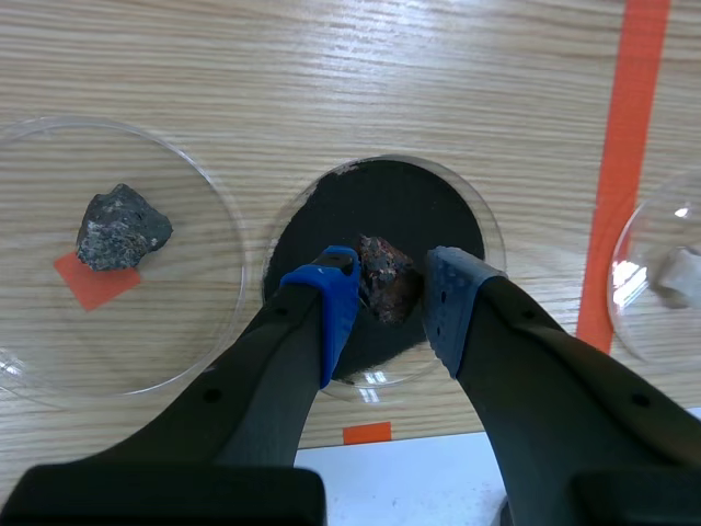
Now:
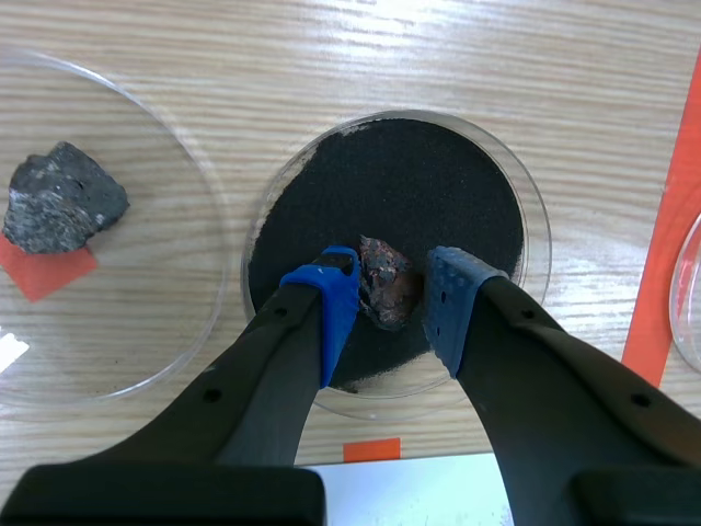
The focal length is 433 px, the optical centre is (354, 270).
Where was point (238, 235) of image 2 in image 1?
[254, 252]
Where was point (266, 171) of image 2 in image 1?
[276, 202]
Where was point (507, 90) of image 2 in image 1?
[463, 133]
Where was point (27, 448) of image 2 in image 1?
[79, 437]
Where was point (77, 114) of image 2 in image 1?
[128, 161]
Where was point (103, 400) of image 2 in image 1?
[142, 394]
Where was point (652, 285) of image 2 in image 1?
[592, 286]
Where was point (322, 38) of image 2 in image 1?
[317, 99]
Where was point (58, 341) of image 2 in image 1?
[107, 344]
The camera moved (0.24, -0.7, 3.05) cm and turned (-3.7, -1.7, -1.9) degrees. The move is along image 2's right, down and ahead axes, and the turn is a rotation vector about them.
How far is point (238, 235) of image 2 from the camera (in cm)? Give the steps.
Same point in image 1: (254, 252)
Lens distortion: small
With the camera's turn undone = (254, 252) rotated by (3.7, 1.7, 1.9) degrees = (268, 221)
Shift in x = 268 - 238 = 30 px
Pixels from centre = 268 - 354 = -86 px
Depth = (focal length * move right - pixels from centre * move ahead) / shift = (433 * 0.24 - (-86) * 3.05) / 30 = (103.92 - (-262.3)) / 30 = 366.22 / 30 = 12.2 cm
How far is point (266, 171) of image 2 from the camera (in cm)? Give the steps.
Same point in image 1: (276, 202)
Lens distortion: small
With the camera's turn undone = (276, 202) rotated by (3.7, 1.7, 1.9) degrees = (291, 171)
Shift in x = 291 - 266 = 25 px
Pixels from centre = 291 - 354 = -63 px
Depth = (focal length * move right - pixels from centre * move ahead) / shift = (433 * 0.24 - (-63) * 3.05) / 25 = (103.92 - (-192.15)) / 25 = 296.07 / 25 = 11.8 cm
